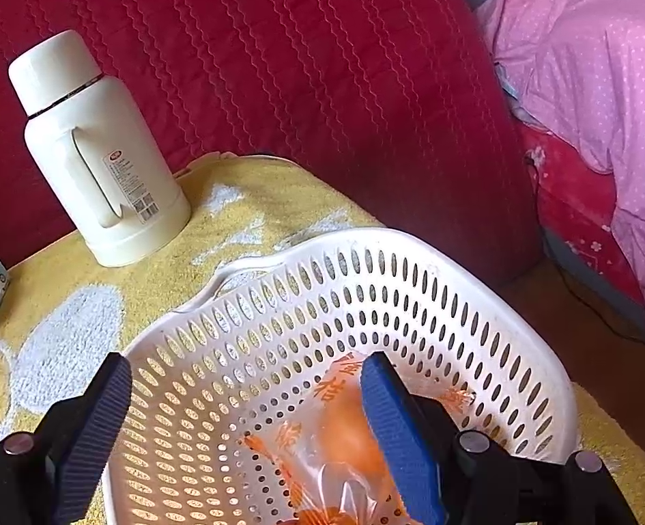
<question>Tell me if the point at <395, 425> is beyond 4 centimeters from the camera. Reply YES or NO.</question>
<answer>YES</answer>
<question>Depth comparison between the point at <398, 471> and the point at <362, 174>: which is farther?</question>
<answer>the point at <362, 174></answer>
<question>How far off is the point at <289, 435> from whoever took this picture?</question>
<answer>16.1 centimeters</answer>
<question>Which one's further back, the point at <32, 506> or the point at <451, 206>?</question>
<answer>the point at <451, 206></answer>
<question>What's the distance to the point at <63, 513> from the camera position?</question>
<answer>5.8 centimeters</answer>
